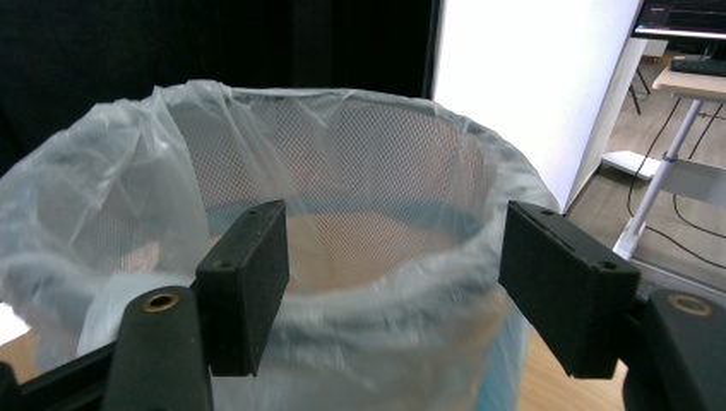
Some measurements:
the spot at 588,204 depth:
1.9 metres.
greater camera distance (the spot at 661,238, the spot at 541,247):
The spot at 661,238.
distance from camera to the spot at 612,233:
1.7 metres.
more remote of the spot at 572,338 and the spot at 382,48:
The spot at 382,48.
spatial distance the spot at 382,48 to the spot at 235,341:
1.7 metres.
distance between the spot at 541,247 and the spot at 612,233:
1.9 metres.
